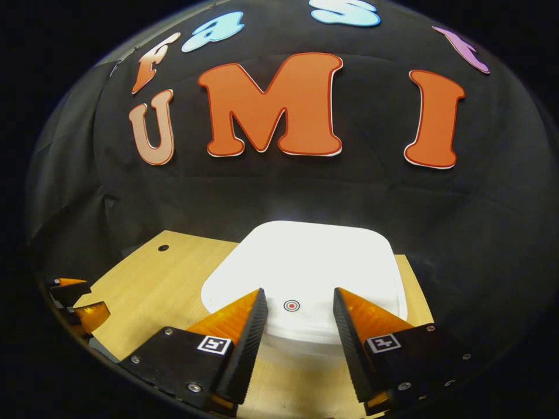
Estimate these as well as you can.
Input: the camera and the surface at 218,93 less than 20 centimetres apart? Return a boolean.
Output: false
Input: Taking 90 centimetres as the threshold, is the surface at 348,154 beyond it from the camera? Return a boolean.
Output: false
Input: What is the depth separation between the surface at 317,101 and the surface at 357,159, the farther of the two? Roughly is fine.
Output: Close to 6 centimetres.
